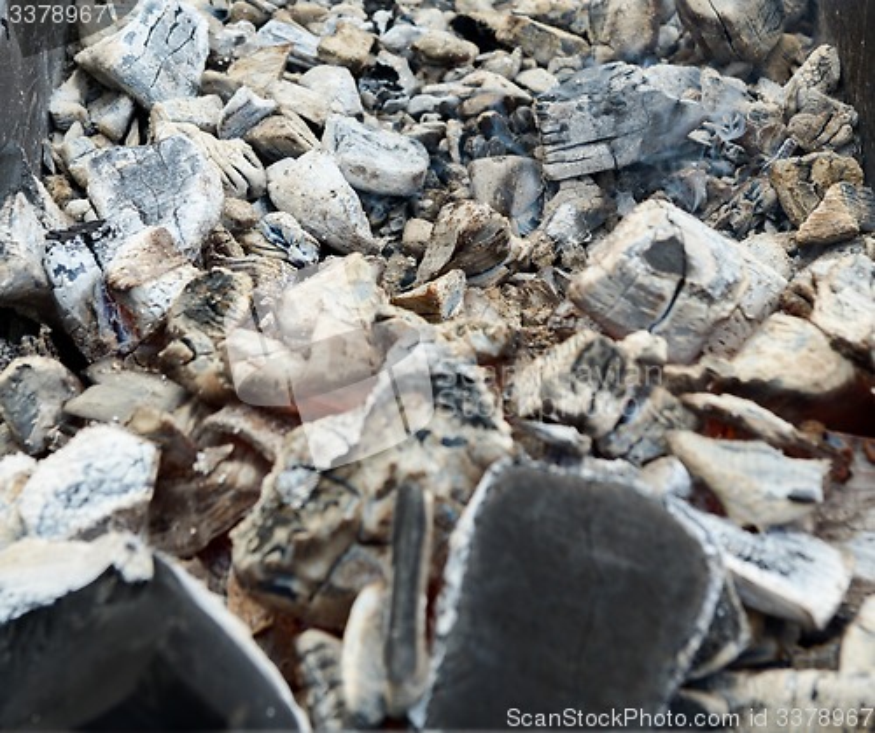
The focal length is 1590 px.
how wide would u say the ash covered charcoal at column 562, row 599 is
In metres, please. Roughly 0.056m.
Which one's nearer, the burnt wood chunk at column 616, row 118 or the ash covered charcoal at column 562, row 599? The ash covered charcoal.
